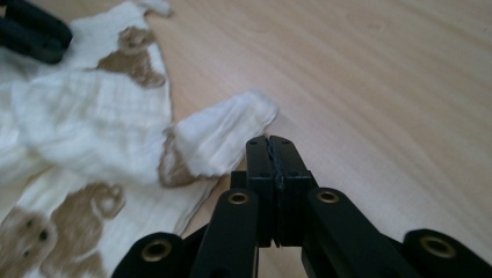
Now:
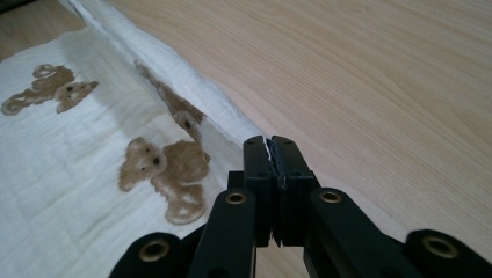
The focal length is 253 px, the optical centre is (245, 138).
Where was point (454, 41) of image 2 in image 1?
out of view
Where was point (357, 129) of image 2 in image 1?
hidden
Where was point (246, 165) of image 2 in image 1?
on the gripper
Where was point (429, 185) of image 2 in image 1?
out of view
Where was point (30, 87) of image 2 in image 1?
out of view
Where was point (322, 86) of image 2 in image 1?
[319, 154]
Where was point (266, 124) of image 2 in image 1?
hidden
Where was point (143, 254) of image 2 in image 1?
on the gripper
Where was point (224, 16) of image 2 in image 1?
[193, 34]
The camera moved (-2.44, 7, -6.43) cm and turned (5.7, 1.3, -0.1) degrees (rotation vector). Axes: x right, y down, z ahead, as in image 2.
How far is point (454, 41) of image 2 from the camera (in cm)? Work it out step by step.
Same point in image 1: out of view, so can't triangulate
Estimated depth ≈ 23.8 cm
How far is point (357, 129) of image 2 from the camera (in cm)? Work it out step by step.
Same point in image 1: hidden, so can't triangulate
Estimated depth ≈ 19.1 cm
